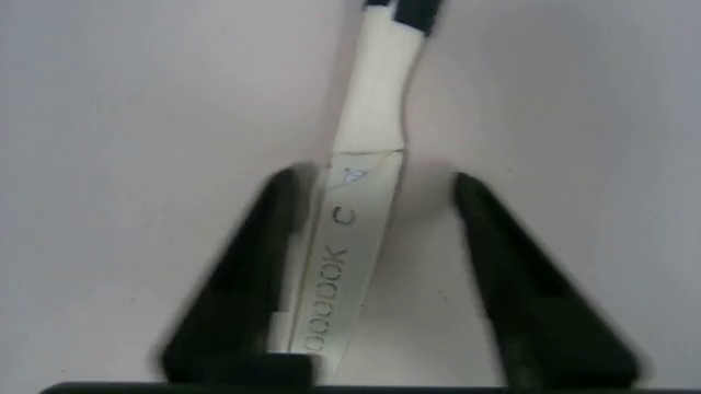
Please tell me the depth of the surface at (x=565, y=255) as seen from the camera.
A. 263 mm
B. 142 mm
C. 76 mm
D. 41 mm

B

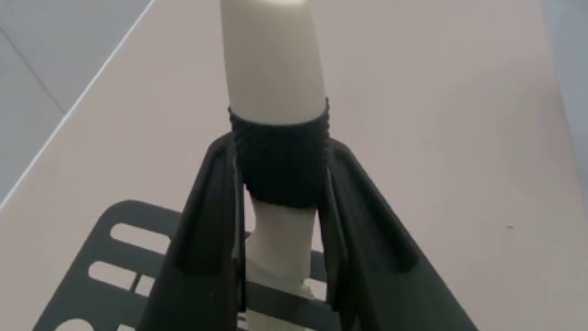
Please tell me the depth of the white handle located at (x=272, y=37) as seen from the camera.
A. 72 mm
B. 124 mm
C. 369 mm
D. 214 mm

A

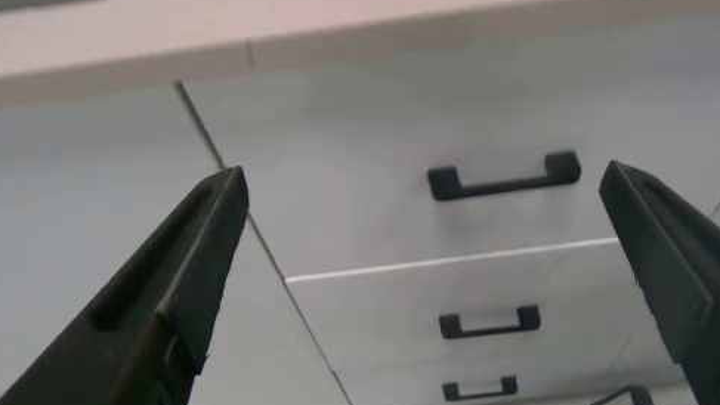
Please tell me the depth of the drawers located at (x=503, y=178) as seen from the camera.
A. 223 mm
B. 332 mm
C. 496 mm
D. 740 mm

B

